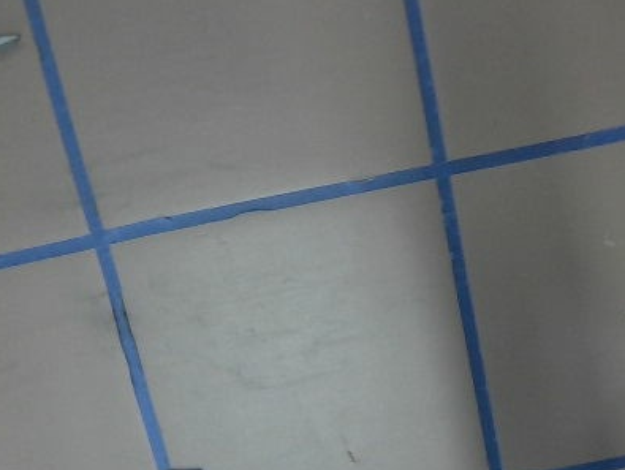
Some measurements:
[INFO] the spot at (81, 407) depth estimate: 21.1 inches.
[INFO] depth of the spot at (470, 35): 19.1 inches.
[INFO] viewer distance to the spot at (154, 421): 20.9 inches.
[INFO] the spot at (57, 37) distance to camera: 20.1 inches.
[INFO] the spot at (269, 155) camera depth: 19.9 inches.
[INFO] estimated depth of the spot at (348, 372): 20.3 inches.
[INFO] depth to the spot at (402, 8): 19.2 inches.
